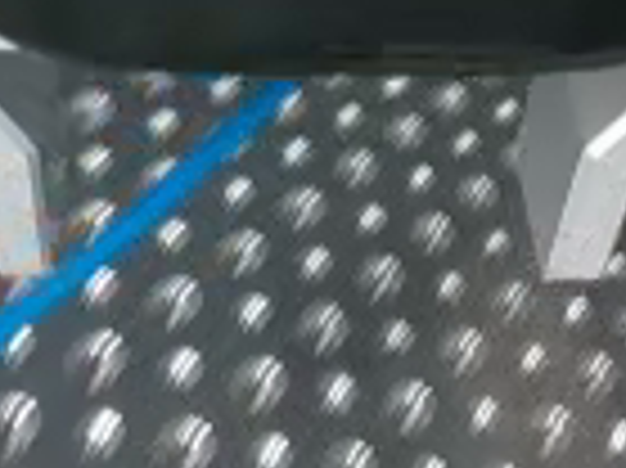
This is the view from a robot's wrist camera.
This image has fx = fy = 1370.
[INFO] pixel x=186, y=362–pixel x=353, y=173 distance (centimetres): 6.6
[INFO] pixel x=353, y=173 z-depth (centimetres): 27.3
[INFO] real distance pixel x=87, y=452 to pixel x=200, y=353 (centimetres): 2.9
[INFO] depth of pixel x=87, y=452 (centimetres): 20.4
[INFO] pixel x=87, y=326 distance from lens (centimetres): 21.9
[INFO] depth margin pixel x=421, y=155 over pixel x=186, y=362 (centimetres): 6.3
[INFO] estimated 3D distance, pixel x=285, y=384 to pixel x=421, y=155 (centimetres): 7.6
